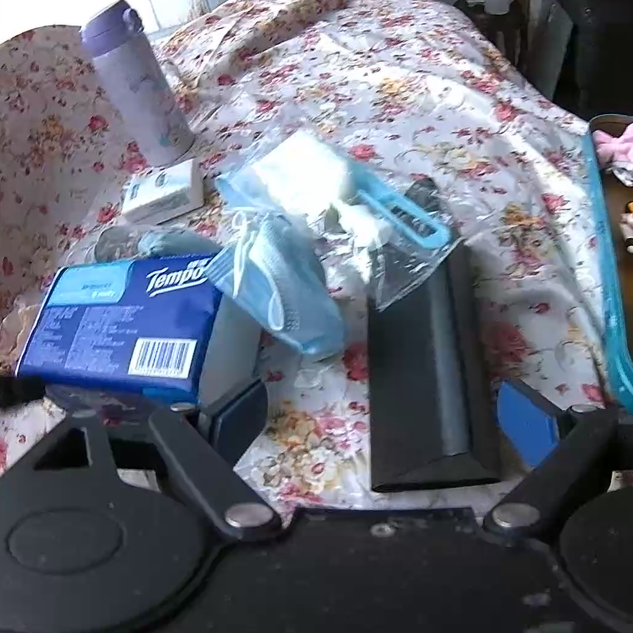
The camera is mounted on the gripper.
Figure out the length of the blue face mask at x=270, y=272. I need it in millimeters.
71 mm
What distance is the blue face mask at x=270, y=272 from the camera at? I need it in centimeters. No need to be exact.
21 cm
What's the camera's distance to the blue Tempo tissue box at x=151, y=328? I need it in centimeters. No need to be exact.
22 cm
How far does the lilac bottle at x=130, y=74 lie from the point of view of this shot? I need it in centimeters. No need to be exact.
36 cm
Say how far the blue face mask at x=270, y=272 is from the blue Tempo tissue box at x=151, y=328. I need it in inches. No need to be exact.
3 in
